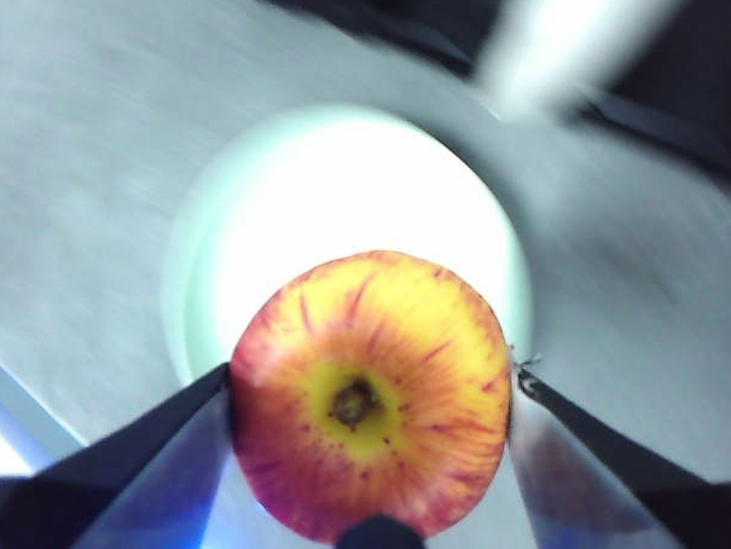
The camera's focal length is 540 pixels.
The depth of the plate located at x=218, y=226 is 13.0 inches.
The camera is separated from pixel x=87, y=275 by 14.9 inches.
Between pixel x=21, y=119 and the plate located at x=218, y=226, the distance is 8.4 inches.
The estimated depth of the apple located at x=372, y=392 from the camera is 4.6 inches.
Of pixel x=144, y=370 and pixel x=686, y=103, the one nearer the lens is pixel x=686, y=103.
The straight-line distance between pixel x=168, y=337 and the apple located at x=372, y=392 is 10.5 inches.
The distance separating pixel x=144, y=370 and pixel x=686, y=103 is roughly 13.6 inches.
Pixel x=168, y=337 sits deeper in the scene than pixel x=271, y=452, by 9.2 inches.
